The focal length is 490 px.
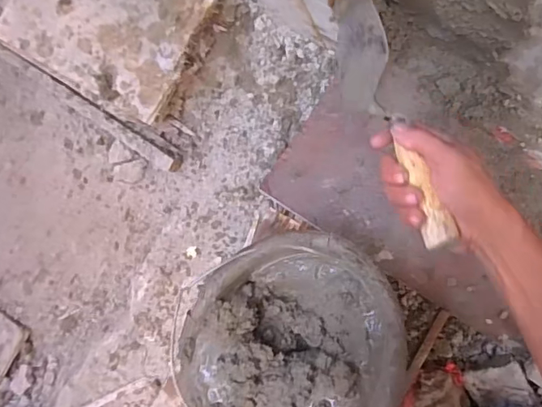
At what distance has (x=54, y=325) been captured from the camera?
892mm

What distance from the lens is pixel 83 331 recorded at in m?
0.87

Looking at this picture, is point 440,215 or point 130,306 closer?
point 440,215

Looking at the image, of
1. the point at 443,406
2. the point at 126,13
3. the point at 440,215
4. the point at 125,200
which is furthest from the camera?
the point at 125,200

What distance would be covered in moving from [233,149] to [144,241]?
0.21m

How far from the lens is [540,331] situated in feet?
1.17

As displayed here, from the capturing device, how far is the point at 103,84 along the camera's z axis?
753 mm

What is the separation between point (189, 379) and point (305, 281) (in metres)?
0.17

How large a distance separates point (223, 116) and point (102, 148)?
20.8cm

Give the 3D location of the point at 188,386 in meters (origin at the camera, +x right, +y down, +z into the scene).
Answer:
(-0.086, 0.203, 0.594)

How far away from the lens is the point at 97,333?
85.4 cm

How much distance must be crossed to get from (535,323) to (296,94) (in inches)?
19.19

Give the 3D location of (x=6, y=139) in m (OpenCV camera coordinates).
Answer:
(-0.449, -0.116, 0.977)

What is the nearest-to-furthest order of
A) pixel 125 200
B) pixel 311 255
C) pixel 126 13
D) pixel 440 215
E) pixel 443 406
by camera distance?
pixel 440 215 → pixel 311 255 → pixel 443 406 → pixel 126 13 → pixel 125 200

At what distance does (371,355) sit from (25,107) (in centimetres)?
74.8

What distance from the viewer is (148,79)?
73.5 cm

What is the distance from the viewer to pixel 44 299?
90.3cm

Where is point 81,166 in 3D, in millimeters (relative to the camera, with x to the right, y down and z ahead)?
(-296, -62, 881)

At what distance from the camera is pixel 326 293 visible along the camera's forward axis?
571 mm

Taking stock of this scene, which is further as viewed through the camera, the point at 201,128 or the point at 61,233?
the point at 61,233

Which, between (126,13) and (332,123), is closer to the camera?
(332,123)

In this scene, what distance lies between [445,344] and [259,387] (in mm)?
263

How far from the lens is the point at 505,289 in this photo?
38.3 cm
